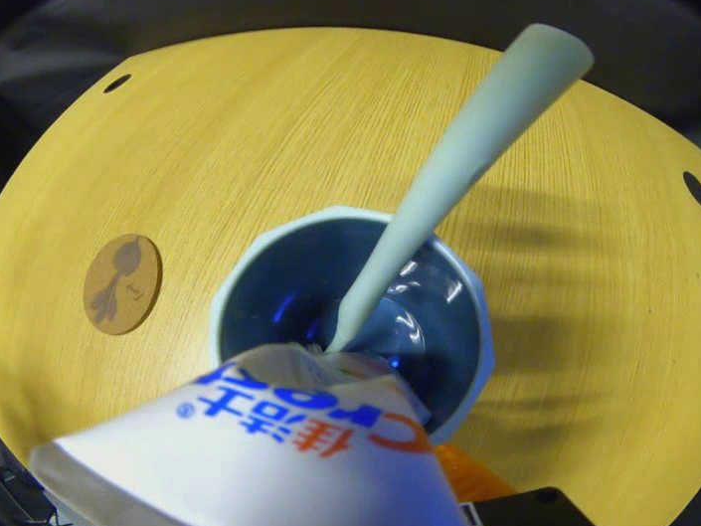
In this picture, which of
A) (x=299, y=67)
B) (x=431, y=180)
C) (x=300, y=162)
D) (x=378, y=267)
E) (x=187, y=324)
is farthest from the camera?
(x=299, y=67)

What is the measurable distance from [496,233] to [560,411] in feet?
0.464

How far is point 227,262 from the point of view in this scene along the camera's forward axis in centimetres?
20.2

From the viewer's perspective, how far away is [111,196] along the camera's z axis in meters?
0.234

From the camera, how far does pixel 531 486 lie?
130 mm

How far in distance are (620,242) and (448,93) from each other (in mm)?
213

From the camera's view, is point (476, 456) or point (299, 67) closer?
point (476, 456)

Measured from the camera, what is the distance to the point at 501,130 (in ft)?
0.161

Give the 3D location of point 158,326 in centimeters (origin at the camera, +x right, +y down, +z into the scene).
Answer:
(-13.3, 4.7, 18.7)

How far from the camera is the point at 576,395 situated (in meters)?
0.151

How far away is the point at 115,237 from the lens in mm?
217

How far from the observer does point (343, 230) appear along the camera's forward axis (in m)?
0.095

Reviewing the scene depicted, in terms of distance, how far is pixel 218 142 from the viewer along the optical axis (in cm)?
24.5

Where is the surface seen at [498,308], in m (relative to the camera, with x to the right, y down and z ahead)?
(0.090, 0.031, 0.178)

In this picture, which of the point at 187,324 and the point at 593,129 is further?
the point at 593,129

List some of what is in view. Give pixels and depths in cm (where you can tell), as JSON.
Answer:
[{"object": "yellow desktop", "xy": [623, 339], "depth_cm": 15.9}, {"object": "round brown coaster", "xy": [121, 271], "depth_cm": 20.2}, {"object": "mint toothbrush", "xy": [462, 150], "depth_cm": 5.6}, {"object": "white toothpaste tube", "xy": [285, 506]}, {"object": "pale blue cup", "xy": [471, 290], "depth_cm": 8.0}]

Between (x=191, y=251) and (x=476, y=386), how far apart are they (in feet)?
0.671

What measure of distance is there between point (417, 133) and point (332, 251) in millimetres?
182
